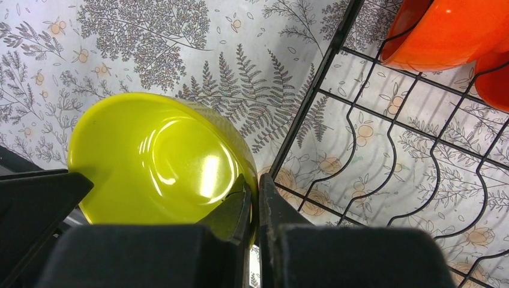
Right now, the orange bowl near 492,82 is 0.17 m from the gripper tips.
Projected onto the approach axis, the distance from the fingertips to the glossy orange-red bowl near 460,31 comes to 0.04 m.
The off-center distance of the glossy orange-red bowl near 460,31 from the gripper centerline is 0.10 m to the right.
